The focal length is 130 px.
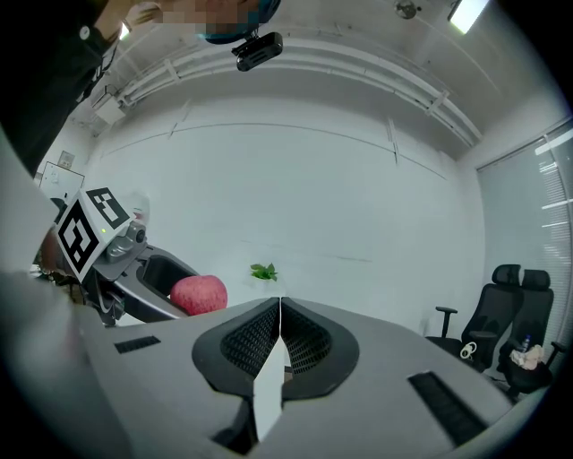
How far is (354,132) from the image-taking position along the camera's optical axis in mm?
1053

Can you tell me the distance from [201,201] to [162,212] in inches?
18.44

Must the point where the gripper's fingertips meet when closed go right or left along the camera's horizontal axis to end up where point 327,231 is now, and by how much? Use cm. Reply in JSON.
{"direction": "right", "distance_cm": 31.2}

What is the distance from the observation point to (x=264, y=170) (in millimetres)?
1020

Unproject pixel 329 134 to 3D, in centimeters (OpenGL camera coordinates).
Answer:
(38.9, 86.1, -104.8)

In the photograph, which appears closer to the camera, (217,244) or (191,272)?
(191,272)

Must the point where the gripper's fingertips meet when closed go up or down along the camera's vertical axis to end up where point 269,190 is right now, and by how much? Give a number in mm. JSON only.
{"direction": "up", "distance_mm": 356}

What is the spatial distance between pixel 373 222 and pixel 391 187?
0.399m

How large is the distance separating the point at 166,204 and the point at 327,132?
5.327 ft

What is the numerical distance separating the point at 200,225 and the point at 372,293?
1.500m

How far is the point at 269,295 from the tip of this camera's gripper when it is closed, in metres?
0.845

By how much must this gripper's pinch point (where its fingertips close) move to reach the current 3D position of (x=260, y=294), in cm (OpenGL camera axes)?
(-15.4, -36.2, -71.0)

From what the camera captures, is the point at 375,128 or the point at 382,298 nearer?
the point at 382,298

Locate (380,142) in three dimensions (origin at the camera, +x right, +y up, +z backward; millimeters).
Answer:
(946, 878, -1046)

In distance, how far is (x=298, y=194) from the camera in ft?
3.290

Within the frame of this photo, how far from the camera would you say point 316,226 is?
0.983m

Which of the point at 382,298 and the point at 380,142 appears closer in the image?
the point at 382,298

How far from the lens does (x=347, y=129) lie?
1.055 metres

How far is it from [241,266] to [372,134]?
1.723 m

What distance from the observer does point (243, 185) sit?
1012 mm

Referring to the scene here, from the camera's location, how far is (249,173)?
40.15 inches

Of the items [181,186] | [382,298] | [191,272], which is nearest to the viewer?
[191,272]

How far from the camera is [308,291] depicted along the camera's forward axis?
944 millimetres

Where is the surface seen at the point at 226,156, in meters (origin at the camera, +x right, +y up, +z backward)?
(-0.512, 0.639, -1.036)

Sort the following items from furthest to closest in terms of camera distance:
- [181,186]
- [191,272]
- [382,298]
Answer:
[181,186] → [382,298] → [191,272]

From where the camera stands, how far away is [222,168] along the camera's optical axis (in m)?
1.028

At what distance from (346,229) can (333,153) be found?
2.122 ft
